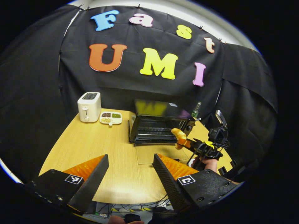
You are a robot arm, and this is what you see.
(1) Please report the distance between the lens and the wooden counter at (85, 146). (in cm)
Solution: 36.3
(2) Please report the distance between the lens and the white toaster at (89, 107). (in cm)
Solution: 47.8
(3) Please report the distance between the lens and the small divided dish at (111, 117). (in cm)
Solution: 61.7
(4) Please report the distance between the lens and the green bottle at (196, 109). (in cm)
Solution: 81.0
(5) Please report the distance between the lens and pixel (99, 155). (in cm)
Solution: 35.1
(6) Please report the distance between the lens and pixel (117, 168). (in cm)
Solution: 32.0
